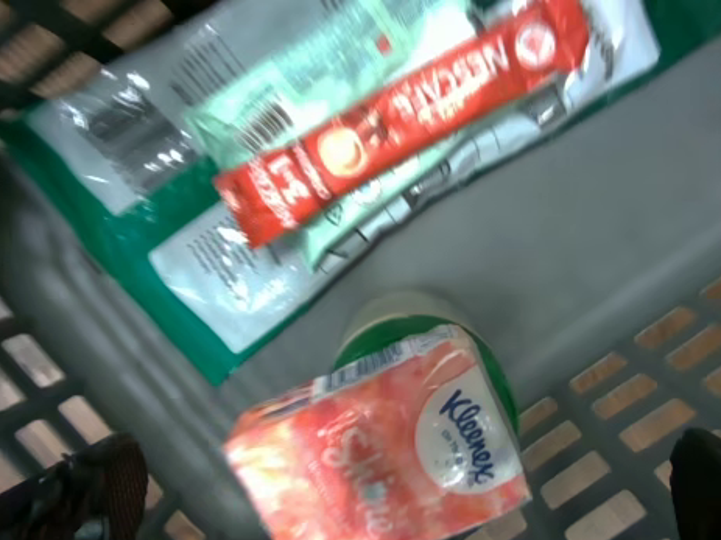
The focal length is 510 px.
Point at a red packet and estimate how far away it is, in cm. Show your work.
Location: (503, 64)
Edges: (392, 85), (426, 146)
Apparent size = √((426 - 392)² + (146 - 85)²) = 70 px
Physical size ≈ 2.6 cm
Distance = focal length · physical size / apparent size = 510 · 2.6 / 70 = 18.9 cm
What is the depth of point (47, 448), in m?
0.198
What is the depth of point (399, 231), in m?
0.235
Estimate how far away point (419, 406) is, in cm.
13.6
